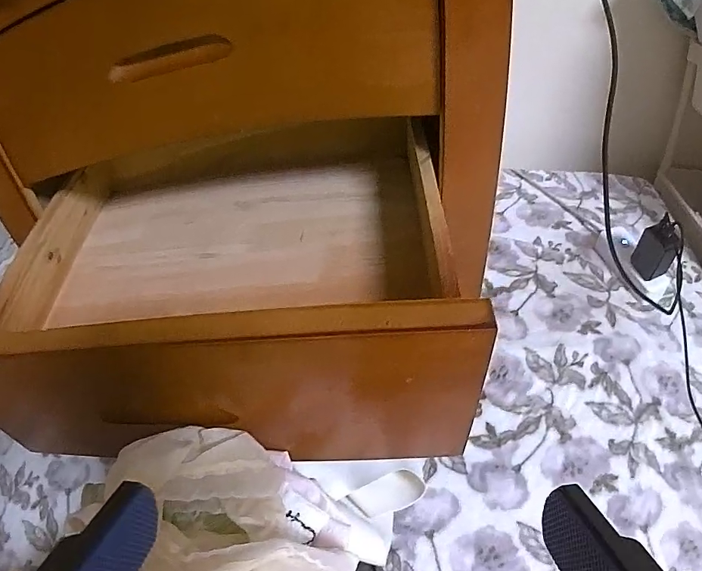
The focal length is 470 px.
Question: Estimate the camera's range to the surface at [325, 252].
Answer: 37.8 cm

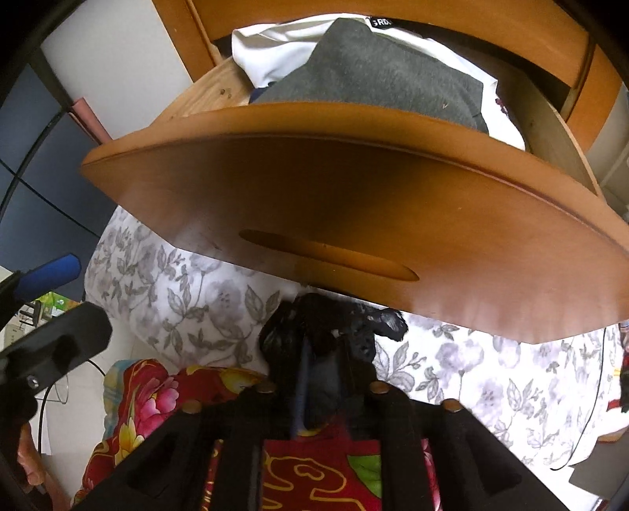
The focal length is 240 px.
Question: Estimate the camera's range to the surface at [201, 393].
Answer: 16.3 cm

